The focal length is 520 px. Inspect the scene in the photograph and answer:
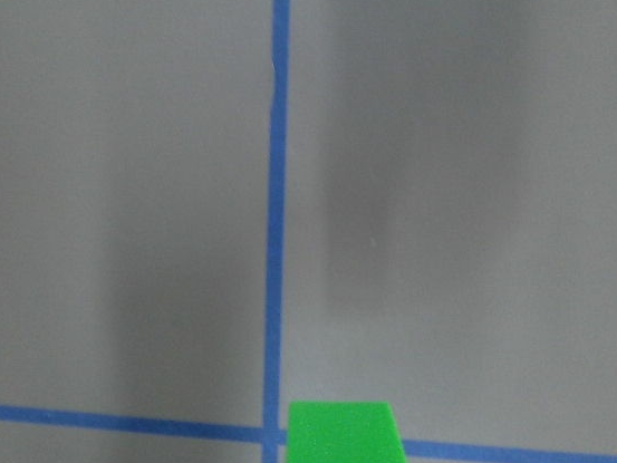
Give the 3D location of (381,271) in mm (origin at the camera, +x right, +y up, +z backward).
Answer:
(43, -24, -304)

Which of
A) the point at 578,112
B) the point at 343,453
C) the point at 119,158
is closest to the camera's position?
the point at 343,453

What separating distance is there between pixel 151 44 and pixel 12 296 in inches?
7.08

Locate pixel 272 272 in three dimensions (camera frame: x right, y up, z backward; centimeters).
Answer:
(-2.1, -2.5, -30.8)

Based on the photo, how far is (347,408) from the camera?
0.539 feet

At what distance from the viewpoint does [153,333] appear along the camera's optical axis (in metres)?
0.317

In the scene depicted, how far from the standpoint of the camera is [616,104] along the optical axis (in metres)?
0.291

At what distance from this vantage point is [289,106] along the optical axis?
0.304 meters

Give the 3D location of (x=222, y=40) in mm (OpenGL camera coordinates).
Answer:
(-51, 113, -305)

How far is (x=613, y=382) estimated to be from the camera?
29.7 cm

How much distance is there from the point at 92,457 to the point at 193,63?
25.4cm

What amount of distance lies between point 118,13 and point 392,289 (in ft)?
0.761

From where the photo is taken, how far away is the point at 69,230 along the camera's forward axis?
31.8cm

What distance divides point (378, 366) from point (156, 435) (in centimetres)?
14.5

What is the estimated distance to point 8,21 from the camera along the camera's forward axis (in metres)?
0.315

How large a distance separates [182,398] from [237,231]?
0.361 feet

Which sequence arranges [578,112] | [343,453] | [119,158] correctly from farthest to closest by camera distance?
[119,158], [578,112], [343,453]

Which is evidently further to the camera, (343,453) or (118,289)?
(118,289)

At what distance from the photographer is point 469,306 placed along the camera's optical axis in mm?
301

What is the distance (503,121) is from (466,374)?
0.485 feet

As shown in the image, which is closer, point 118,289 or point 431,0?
point 431,0

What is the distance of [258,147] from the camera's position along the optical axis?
30.7 cm
